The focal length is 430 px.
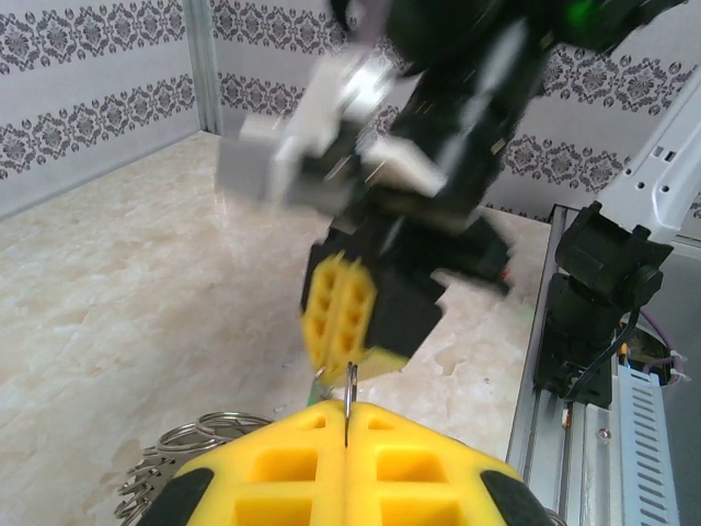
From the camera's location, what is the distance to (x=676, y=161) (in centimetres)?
35.2

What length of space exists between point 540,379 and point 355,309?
0.31 meters

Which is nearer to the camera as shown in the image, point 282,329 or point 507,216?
point 282,329

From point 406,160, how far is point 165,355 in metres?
0.35

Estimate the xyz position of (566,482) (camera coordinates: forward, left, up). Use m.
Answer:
(0.350, -0.184, -0.177)

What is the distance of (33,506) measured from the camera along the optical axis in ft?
1.03

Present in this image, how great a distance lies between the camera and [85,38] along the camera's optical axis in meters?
0.67

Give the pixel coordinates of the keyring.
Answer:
(348, 386)

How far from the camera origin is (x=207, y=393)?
1.307 feet

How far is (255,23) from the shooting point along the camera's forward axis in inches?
31.65

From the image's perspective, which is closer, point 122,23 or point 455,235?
point 455,235

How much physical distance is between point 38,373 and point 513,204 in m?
0.72

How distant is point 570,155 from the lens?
26.63 inches

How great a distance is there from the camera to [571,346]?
450 mm

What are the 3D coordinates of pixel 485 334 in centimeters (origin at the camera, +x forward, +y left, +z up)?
(47.9, -15.9, -7.6)

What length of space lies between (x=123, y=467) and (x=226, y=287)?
0.23m

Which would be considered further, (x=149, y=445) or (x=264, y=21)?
(x=264, y=21)

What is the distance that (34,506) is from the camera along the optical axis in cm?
31.3
